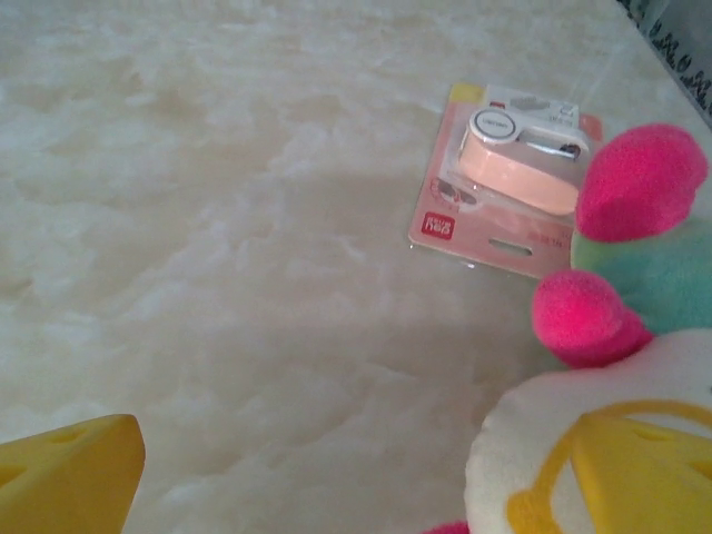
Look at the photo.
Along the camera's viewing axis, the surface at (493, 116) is 22.5 cm out.
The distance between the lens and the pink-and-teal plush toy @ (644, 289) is 14.3 cm.
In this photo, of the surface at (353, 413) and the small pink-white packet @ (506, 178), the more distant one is the small pink-white packet @ (506, 178).
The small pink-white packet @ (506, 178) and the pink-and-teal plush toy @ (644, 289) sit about 9.5 cm from each other.
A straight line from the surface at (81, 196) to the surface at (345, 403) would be 16.5 cm long.
